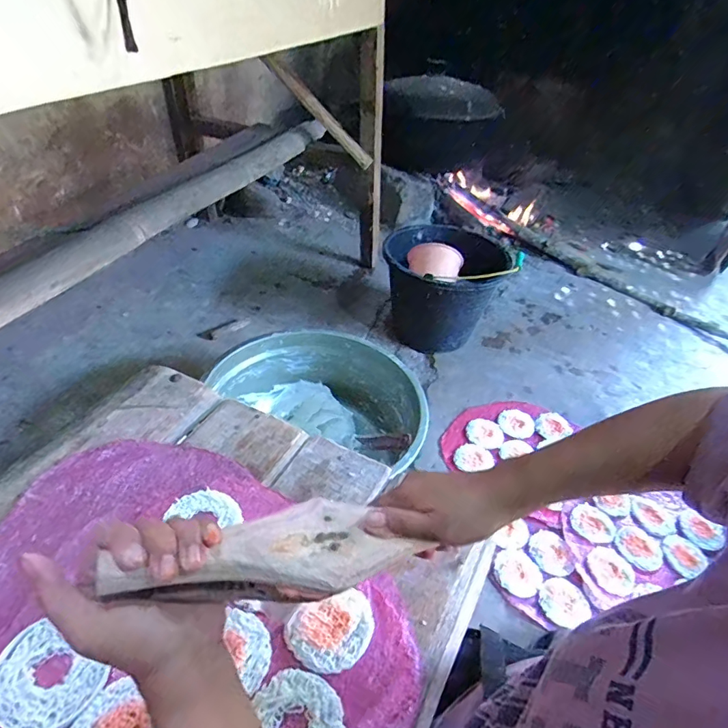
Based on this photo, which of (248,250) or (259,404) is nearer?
(259,404)

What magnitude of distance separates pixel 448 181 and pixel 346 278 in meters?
0.71

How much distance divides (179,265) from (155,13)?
0.99m

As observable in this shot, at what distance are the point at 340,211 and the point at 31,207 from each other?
3.484ft

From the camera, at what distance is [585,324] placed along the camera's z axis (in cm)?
145.8

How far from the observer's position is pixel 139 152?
4.878ft

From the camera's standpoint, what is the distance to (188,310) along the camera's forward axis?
4.413 feet

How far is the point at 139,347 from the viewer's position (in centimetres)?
121.0

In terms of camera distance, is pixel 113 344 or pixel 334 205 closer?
pixel 113 344

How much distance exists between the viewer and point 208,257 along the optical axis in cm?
156.8

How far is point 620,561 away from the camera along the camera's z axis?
87.2cm

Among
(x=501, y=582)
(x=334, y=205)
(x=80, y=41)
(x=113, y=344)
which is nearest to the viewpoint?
(x=80, y=41)

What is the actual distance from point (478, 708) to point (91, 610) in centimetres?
32.1

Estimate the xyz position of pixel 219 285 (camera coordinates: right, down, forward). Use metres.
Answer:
(-0.436, -0.238, 1.455)

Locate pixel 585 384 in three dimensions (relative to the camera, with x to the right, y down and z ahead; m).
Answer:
(0.583, 0.053, 1.268)

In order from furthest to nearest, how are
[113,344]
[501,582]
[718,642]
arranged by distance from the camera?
[113,344] → [501,582] → [718,642]

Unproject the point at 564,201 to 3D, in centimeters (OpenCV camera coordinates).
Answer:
(86.7, -70.1, 208.6)

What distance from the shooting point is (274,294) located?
1451mm

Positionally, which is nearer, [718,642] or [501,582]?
[718,642]

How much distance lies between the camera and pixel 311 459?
0.61m

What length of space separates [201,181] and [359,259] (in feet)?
2.29

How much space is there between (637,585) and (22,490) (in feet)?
3.09

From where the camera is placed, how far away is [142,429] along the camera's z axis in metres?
0.61
